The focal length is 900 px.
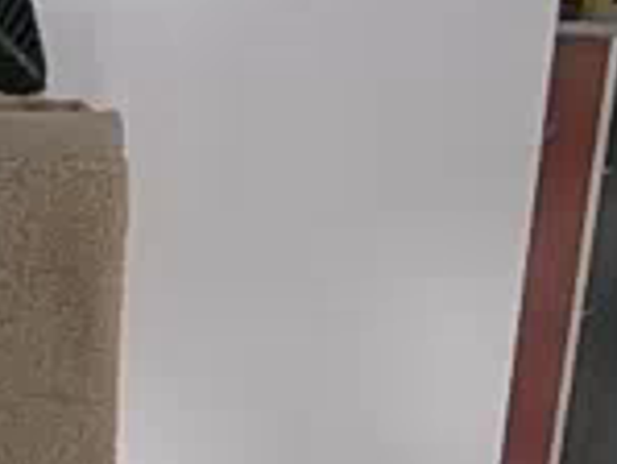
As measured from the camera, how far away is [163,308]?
1.093ft

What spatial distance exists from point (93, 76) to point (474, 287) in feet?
1.023

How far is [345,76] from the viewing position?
1.307ft

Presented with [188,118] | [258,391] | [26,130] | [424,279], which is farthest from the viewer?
[424,279]

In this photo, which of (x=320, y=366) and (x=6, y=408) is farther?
(x=320, y=366)

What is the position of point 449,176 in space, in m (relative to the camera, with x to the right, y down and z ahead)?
(0.078, -0.030, 0.490)

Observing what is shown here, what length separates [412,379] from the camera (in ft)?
1.618

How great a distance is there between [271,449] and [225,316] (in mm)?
77

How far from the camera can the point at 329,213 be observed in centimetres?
40.6

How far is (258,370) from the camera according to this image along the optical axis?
0.384 m

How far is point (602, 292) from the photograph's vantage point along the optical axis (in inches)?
134.56

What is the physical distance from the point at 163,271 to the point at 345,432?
0.529 ft

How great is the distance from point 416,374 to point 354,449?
0.064 meters

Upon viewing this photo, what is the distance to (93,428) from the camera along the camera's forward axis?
29.3 cm

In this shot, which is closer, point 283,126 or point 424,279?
point 283,126

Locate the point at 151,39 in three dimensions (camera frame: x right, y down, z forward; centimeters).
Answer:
(-5.1, -6.3, 30.8)

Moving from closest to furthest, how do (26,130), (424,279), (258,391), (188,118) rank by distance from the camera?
(26,130) < (188,118) < (258,391) < (424,279)

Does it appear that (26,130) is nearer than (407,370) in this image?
Yes

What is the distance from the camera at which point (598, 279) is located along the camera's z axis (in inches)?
132.33

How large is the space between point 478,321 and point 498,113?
127 mm

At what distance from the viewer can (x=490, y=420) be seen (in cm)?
59.3

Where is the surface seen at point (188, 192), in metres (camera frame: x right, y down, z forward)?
(-0.042, -0.014, 0.333)
